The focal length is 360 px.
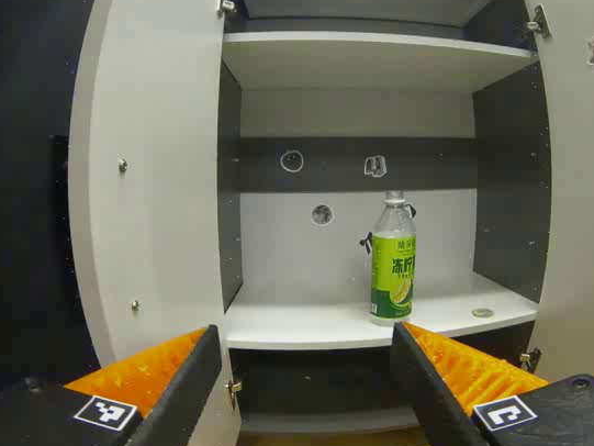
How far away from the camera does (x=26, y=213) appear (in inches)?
27.00

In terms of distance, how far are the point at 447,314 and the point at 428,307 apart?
0.138 ft

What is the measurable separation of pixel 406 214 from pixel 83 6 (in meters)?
1.077

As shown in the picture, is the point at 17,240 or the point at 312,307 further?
the point at 17,240

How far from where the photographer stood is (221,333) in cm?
40.4

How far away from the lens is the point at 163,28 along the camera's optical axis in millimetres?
208

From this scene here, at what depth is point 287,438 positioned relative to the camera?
17.36 inches

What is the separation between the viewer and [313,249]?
26.52 inches

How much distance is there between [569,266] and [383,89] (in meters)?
0.495

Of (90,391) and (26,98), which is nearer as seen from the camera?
(90,391)

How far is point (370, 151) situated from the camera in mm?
644

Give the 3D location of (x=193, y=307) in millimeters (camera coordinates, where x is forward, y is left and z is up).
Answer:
(316, 97, -93)

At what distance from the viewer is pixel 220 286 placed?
1.364ft

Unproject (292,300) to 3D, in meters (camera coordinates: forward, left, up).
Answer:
(0.590, 0.008, -0.152)

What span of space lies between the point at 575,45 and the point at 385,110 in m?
0.395

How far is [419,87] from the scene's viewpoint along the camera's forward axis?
1.972 feet

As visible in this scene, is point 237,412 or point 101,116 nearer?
point 101,116

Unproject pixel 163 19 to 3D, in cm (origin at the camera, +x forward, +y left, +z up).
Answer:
(20.5, 10.3, 16.7)

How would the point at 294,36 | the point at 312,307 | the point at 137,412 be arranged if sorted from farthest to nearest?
the point at 312,307
the point at 294,36
the point at 137,412

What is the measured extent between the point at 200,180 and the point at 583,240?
467mm

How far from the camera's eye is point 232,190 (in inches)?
23.18

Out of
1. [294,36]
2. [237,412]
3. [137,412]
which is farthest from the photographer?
[237,412]

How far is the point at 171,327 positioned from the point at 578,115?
1.702ft
